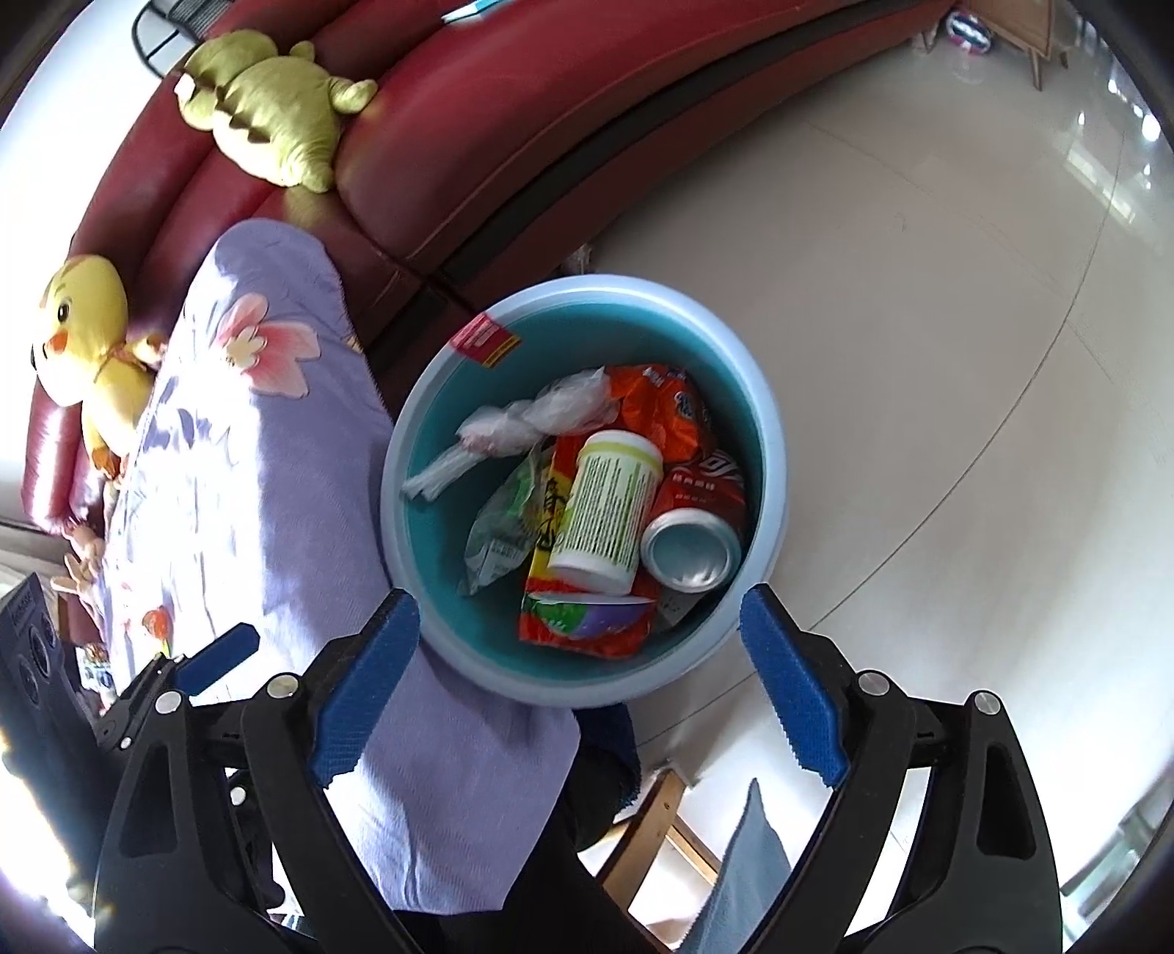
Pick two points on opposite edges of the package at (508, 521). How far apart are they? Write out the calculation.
Actual span: about 9.6 cm
Edges: (483, 587), (537, 447)
Span in the image = sqrt((537 - 483)^2 + (587 - 447)^2) = 150 px
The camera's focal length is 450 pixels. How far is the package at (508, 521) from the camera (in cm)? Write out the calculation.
Depth = focal length * actual span / span in the image = 450 * 9.6 / 150 = 28.8 cm
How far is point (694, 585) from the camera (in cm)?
24.0
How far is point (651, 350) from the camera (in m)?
0.270
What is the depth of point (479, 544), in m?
0.273
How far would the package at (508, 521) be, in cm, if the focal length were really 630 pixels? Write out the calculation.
Depth = focal length * actual span / span in the image = 630 * 9.6 / 150 = 40.3 cm
